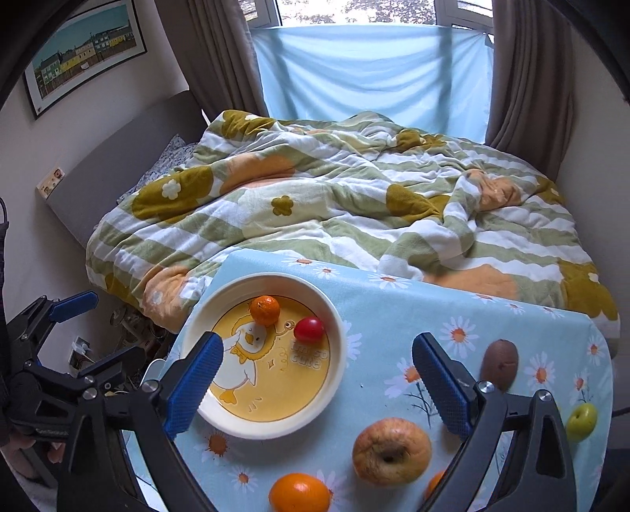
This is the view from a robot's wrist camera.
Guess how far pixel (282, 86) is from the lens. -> 115.8 centimetres
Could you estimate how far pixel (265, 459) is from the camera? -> 20.2 centimetres
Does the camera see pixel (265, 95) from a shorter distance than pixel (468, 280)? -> nope
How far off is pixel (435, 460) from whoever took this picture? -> 17.2 centimetres
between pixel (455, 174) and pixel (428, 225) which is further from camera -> pixel (455, 174)
